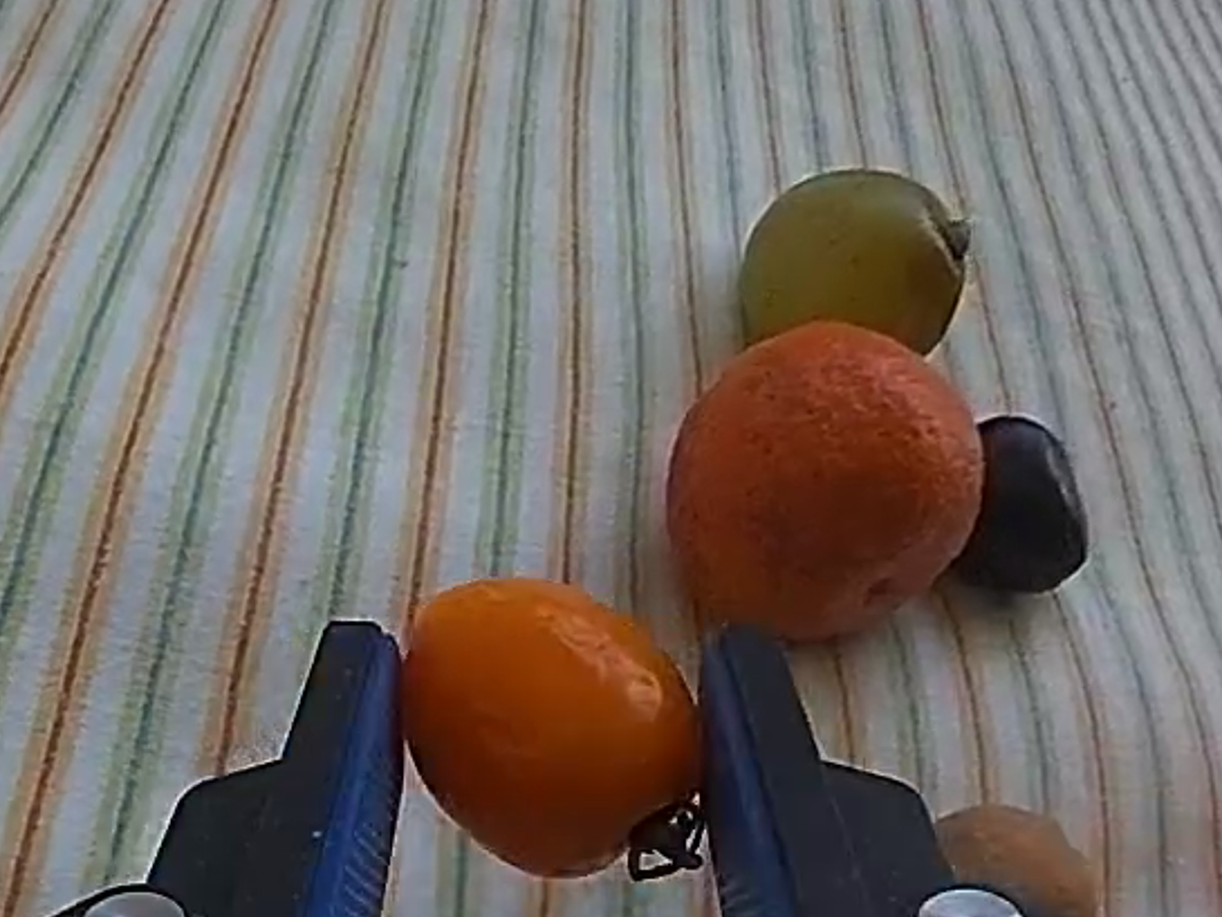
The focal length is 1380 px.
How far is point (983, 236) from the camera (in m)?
0.243
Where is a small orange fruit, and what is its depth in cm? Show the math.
Pixel: (548, 718)
Endpoints: (437, 595), (635, 827)
Apparent size = √((635 - 437)² + (827 - 595)²) = 305 px
Actual size ≈ 2.6 cm
Distance = focal length × actual size / apparent size = 1380 × 2.6 / 305 = 11.8 cm
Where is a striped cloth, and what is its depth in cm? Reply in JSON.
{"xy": [173, 182], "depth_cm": 19.8}
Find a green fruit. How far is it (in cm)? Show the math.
Pixel: (859, 243)
Endpoints: (746, 251), (965, 265)
Apparent size = √((965 - 746)² + (265 - 251)²) = 219 px
Actual size ≈ 3.2 cm
Distance = focal length × actual size / apparent size = 1380 × 3.2 / 219 = 20.2 cm
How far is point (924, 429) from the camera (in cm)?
15.6
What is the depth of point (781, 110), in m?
0.251
